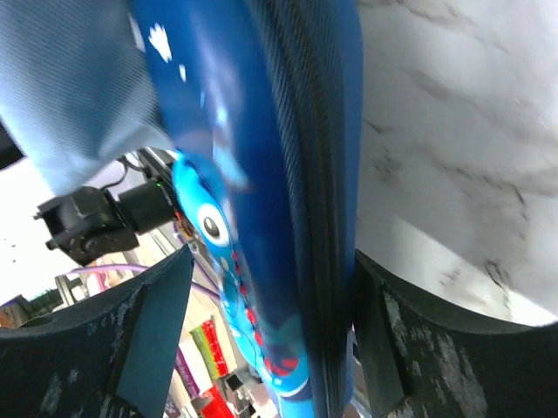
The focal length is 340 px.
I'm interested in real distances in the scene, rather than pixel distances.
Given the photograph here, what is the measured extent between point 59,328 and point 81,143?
77mm

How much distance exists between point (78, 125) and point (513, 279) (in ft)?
0.548

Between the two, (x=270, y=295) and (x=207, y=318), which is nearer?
(x=270, y=295)

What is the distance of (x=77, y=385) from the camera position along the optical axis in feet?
0.212

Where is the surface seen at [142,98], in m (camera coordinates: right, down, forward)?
(-0.048, -0.038, 0.117)

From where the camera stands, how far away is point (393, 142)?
145 mm

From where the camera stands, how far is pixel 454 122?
0.395 ft

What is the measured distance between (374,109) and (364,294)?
80 millimetres

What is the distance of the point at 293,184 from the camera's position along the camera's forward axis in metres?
0.089

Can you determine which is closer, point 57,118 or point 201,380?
point 57,118

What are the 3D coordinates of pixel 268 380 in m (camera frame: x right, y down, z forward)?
(-0.005, 0.067, 0.135)

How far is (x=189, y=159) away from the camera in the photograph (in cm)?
12.0

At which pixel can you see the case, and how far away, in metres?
[296, 200], 0.091 metres

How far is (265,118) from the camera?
3.17 inches

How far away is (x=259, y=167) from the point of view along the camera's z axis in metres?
0.086

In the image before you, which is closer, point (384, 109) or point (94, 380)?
point (94, 380)

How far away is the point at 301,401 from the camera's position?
134 mm

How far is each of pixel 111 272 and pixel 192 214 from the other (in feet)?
1.955
